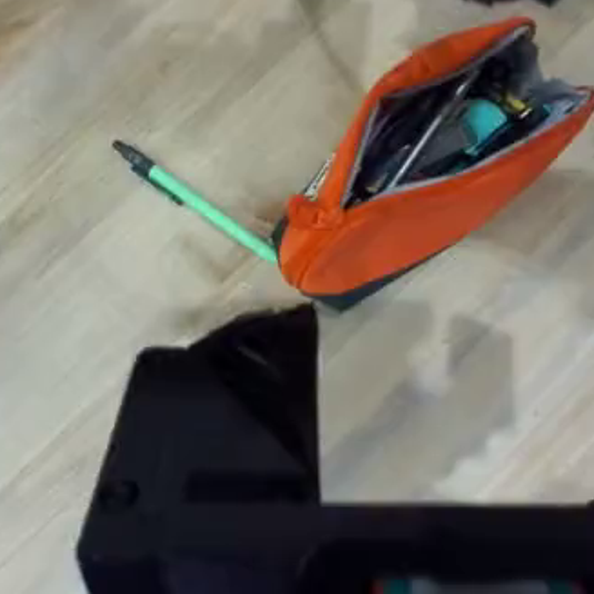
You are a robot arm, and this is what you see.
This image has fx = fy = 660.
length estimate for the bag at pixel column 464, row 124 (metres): 0.224
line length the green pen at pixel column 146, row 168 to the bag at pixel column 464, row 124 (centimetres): 22.3
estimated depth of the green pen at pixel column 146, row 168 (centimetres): 46.8
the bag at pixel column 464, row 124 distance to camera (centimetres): 44.7
